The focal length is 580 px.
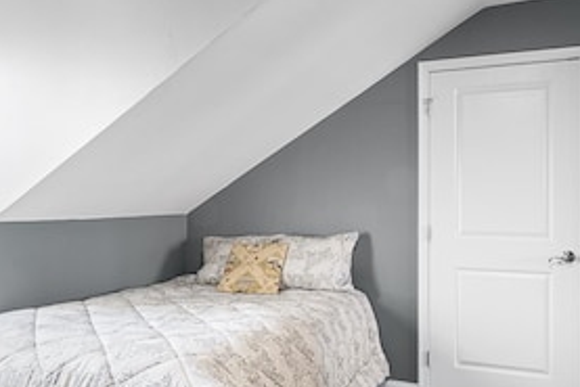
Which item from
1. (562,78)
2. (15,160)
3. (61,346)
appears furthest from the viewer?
(562,78)

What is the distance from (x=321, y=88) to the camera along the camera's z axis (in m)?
3.21

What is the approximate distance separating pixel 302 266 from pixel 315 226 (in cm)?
33

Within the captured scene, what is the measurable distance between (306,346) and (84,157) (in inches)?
49.4

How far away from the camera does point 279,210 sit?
3.79 m

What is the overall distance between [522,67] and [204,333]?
2.25 m

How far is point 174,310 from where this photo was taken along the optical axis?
2711mm

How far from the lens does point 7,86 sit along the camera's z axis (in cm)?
263

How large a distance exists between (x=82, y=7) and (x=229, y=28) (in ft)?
2.34

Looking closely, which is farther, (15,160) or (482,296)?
(482,296)

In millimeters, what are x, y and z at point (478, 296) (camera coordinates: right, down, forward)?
(1087, 586, 3319)

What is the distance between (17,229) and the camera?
277 centimetres

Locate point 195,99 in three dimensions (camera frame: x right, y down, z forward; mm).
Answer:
(-409, -417, 2583)

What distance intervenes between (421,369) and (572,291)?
96 cm

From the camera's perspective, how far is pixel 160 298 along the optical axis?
3.04 m

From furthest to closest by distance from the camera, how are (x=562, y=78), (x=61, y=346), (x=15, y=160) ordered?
1. (x=562, y=78)
2. (x=15, y=160)
3. (x=61, y=346)

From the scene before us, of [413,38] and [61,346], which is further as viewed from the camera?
[413,38]

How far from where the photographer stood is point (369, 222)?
3.57 meters

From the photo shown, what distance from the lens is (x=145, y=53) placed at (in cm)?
232

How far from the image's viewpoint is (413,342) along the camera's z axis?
347cm

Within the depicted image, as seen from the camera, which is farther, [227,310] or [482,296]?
[482,296]

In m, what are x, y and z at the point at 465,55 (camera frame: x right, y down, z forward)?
(1.03, -0.81, 3.34)

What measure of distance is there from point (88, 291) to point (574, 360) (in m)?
2.63
